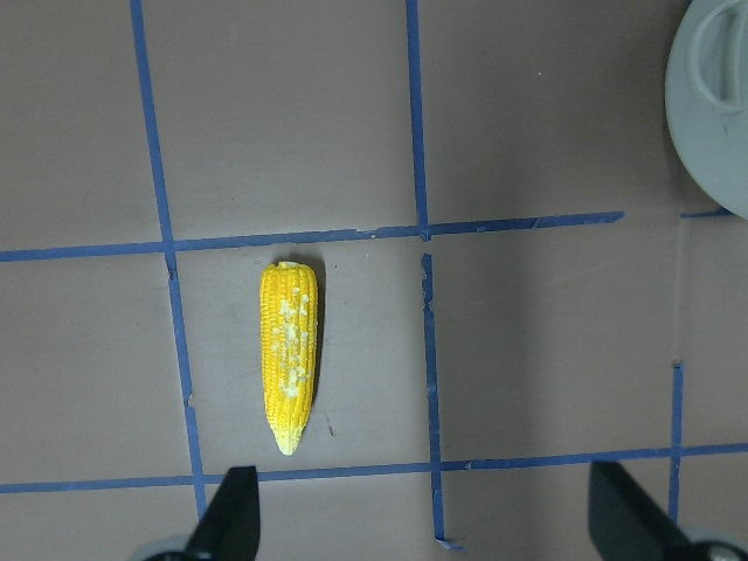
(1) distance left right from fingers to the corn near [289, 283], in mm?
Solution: Left by 91mm.
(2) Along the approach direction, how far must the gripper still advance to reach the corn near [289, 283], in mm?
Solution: Approximately 312mm.
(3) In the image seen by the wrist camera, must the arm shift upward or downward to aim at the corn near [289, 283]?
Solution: Up.
